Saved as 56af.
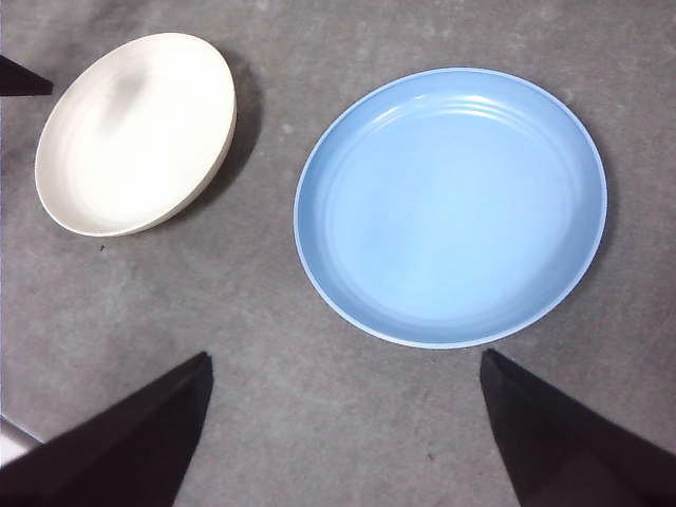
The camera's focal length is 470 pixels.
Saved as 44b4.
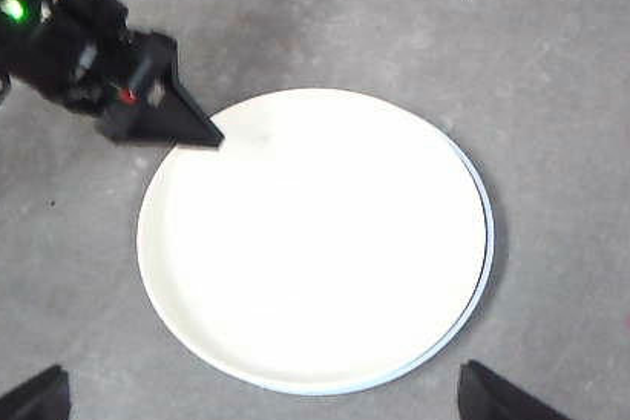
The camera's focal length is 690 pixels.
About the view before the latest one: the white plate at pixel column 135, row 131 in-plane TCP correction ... left 19.2 centimeters and up 1.7 centimeters
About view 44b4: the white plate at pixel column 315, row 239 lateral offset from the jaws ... right 3.2 centimeters
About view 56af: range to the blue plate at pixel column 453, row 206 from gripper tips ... 22.5 centimeters
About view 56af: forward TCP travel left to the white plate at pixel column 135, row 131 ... 34.1 centimeters
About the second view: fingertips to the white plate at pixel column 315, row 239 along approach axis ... 29.1 centimeters
